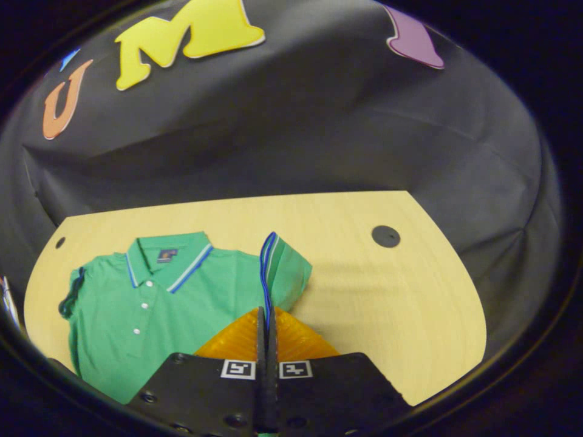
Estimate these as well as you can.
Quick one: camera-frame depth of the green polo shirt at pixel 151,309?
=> About 0.181 meters.
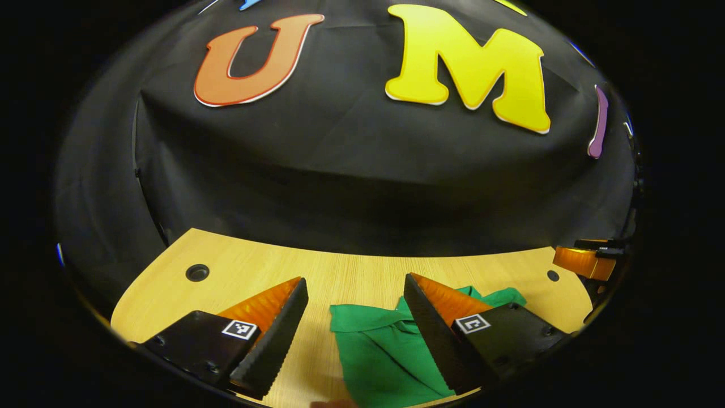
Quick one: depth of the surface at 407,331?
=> About 0.193 meters.
